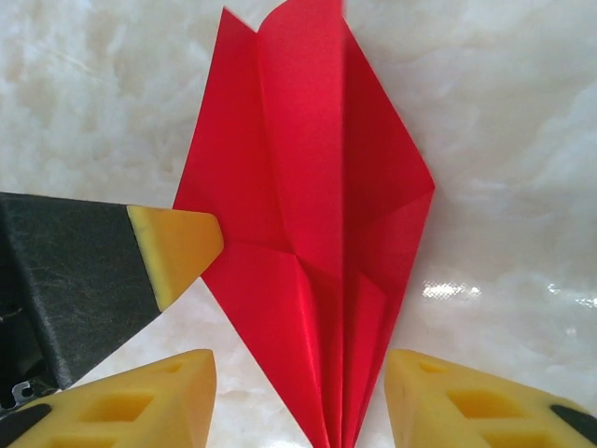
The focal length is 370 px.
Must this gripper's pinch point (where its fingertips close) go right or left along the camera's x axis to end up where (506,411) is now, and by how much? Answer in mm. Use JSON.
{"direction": "right", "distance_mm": 37}

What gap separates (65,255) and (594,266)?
0.172 m

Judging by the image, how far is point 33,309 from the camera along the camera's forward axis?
0.300 ft

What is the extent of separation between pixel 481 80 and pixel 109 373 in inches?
10.87

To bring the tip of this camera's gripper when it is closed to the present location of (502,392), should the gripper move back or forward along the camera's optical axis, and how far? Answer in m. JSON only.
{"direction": "back", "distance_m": 0.026}

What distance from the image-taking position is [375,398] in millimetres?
163

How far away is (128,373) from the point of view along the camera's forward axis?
0.076 m

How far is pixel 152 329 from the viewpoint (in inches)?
9.06

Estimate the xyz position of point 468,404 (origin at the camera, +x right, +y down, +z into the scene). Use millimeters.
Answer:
(33, 34, 70)

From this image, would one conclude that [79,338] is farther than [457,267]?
No

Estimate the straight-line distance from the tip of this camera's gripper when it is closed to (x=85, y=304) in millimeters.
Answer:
59

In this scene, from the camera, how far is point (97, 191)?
26.8cm

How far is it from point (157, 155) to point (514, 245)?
0.695 feet

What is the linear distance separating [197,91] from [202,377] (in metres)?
0.194

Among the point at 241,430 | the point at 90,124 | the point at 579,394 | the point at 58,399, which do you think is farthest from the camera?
the point at 90,124

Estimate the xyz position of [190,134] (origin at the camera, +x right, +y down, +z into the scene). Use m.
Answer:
(-0.068, -0.058, 0.229)

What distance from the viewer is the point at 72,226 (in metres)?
0.096

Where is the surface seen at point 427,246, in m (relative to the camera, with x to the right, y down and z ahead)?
(0.056, 0.008, 0.160)

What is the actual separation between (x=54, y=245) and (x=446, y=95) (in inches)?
6.25

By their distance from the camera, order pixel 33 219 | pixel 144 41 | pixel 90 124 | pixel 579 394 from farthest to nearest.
pixel 90 124 → pixel 144 41 → pixel 579 394 → pixel 33 219

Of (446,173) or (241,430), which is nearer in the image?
(446,173)

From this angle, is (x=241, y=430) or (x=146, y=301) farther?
(x=241, y=430)

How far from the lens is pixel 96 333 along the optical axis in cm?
9.8

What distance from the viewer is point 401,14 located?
0.575ft

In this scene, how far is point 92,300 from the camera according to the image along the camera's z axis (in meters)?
0.097

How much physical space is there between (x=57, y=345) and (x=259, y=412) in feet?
0.403

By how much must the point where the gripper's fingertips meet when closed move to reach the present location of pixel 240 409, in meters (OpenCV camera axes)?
(-0.032, 0.061, 0.101)
